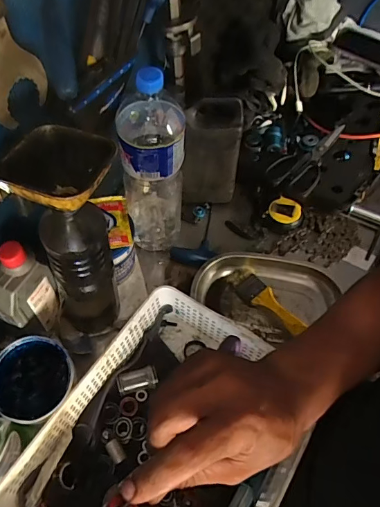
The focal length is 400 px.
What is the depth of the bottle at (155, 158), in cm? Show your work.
Opposite edges: (150, 66), (150, 251)
True span ~ 26.6 cm
Span in the image = 251 - 66 = 185 px
Depth = focal length * true span / span in the image = 400 * 26.6 / 185 = 57.5 cm
